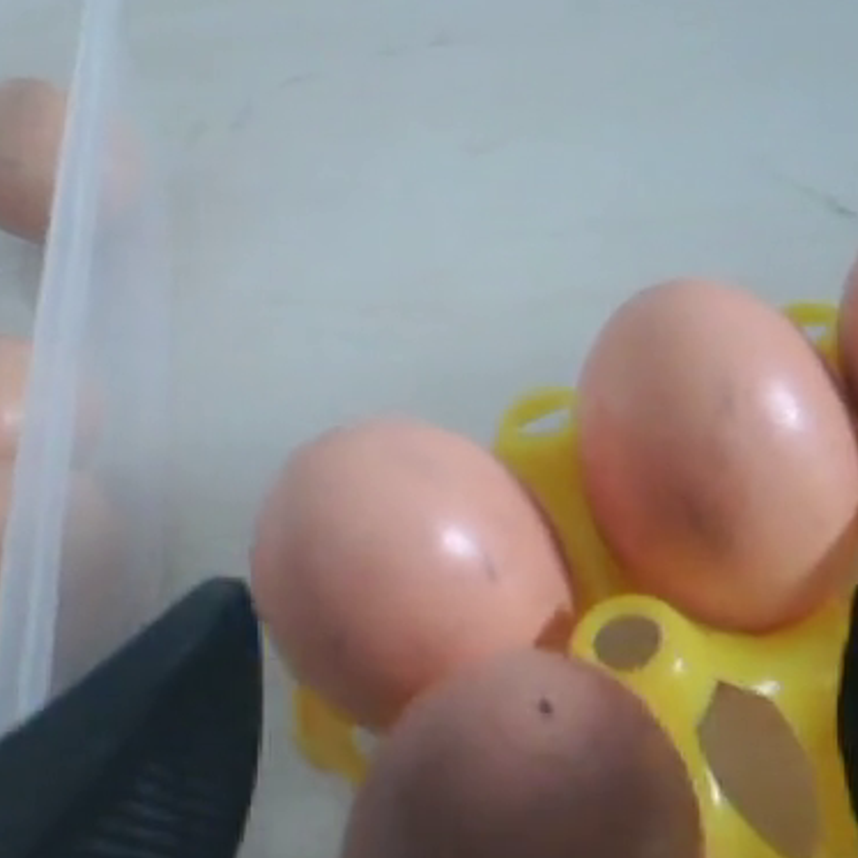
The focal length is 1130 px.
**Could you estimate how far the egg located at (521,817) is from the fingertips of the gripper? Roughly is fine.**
0.02 metres

